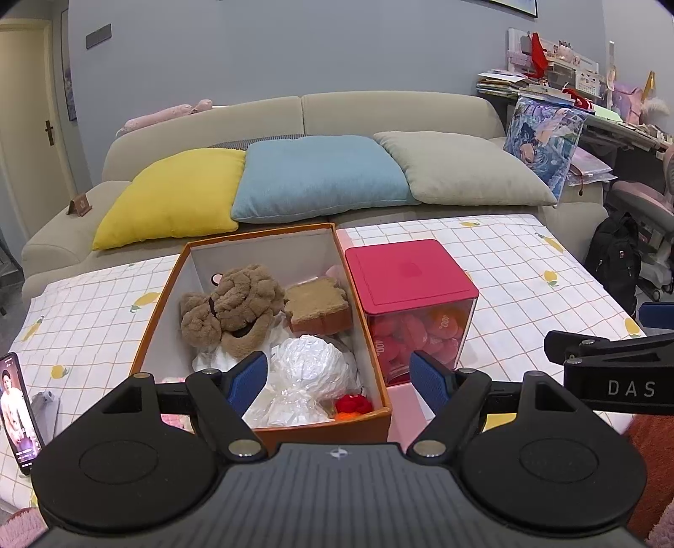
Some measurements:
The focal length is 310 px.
Would you say the toast-shaped plush near x=318, y=308 lies more than 10 centimeters from where the camera is? Answer yes or no. -> yes
Could you estimate how far the orange box near x=160, y=312 is from the camera? Use centimetres. No need to be exact. -> 30 centimeters
Is the brown plush dog near x=232, y=308 further away from the camera than the point at x=536, y=391? Answer yes or no. -> yes
For the log: distance between the orange box near x=160, y=312 and the brown plush dog near x=232, y=308? Use centimetres. No need to be exact. -> 8 centimeters
Can you measure the point at x=381, y=45 to the toast-shaped plush near x=318, y=308? Use centimetres. No need to be exact. -> 147 centimeters
what depth is the point at x=385, y=305 at
Use centimetres. No need to be exact. -> 28 centimeters
Depth to the point at x=381, y=45, please. Use centimetres. No need to be exact. -> 119 centimeters
how far apart the point at x=385, y=305 and the point at x=363, y=327
Use centimetres. No need to be exact. -> 3 centimeters
